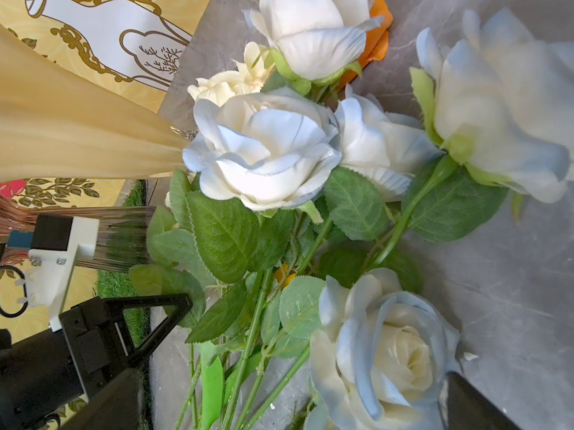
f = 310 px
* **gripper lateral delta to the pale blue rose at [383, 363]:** Right: 45 millimetres
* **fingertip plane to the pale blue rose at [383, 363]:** 38 millimetres
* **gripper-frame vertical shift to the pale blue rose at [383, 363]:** Down: 36 millimetres
